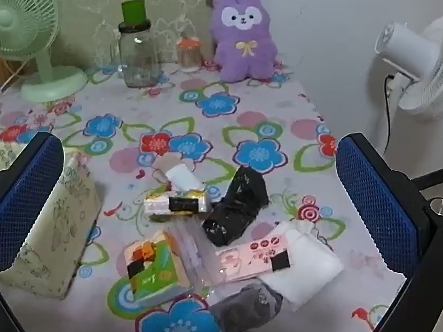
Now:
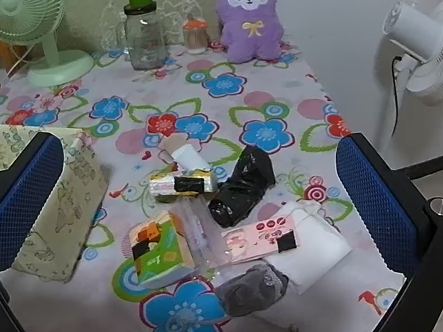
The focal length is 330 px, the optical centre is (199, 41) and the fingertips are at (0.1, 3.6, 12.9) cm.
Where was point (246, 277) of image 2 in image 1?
[240, 295]
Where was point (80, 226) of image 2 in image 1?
[75, 244]
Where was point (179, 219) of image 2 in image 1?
[174, 239]
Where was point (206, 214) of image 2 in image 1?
[201, 234]
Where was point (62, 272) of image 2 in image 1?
[58, 289]
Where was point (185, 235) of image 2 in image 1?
[180, 254]
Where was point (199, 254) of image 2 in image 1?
[194, 273]
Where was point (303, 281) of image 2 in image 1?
[297, 299]
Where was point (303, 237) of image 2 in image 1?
[296, 256]
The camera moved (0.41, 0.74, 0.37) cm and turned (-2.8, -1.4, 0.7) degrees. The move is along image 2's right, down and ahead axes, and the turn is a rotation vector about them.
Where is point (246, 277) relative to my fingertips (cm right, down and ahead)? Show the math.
Match in image 1: (240, 295)
Lens distortion: too large to triangulate
Estimated depth ≈ 21.5 cm
Right of the camera ≈ 3.8 cm
Down from the camera ≈ 19.1 cm
From the fingertips = (right, down, depth) - fingertips = (3.8, 19.1, 21.5) - (0.1, 3.6, 12.9) = (3.7, 15.5, 8.6) cm
If I closed now, would that point be between the fingertips? no
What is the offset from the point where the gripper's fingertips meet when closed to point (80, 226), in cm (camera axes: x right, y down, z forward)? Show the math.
Match in image 1: (75, 244)
Lens distortion: too large to triangulate
Estimated depth ≈ 29.8 cm
Right of the camera ≈ -12.8 cm
Down from the camera ≈ 19.9 cm
From the fingertips = (right, down, depth) - fingertips = (-12.8, 19.9, 29.8) - (0.1, 3.6, 12.9) = (-12.9, 16.3, 16.9) cm
If I closed now, would that point be between the fingertips? no
